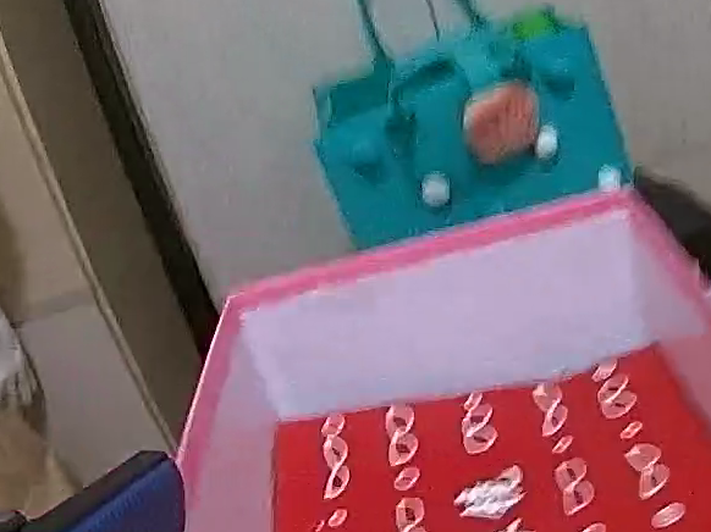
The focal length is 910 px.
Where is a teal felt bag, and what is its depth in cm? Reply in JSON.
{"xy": [491, 120], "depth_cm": 86.3}
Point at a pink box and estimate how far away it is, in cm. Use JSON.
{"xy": [532, 295], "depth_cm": 46.3}
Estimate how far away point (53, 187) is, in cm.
109.7
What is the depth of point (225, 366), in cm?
40.5
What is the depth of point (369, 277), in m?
0.45
